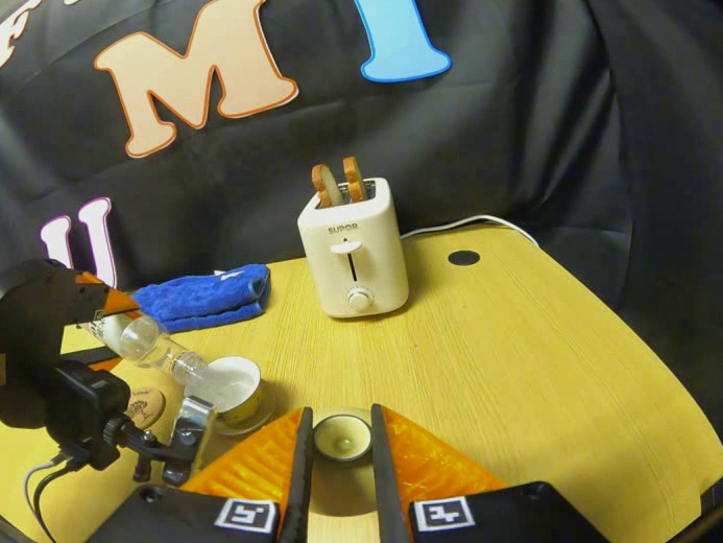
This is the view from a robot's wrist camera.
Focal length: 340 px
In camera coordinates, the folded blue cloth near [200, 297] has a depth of 0.567 meters.
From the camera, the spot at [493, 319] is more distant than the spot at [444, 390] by 0.085 meters.
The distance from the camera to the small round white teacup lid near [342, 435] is 0.129 meters.
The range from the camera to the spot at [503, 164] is 0.574 meters.
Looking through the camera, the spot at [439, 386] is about 0.312 meters away.
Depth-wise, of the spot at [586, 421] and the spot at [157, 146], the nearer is the spot at [586, 421].
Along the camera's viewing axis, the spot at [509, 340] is 0.348 meters out.
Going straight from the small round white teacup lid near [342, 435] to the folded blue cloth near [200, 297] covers 0.525 meters.
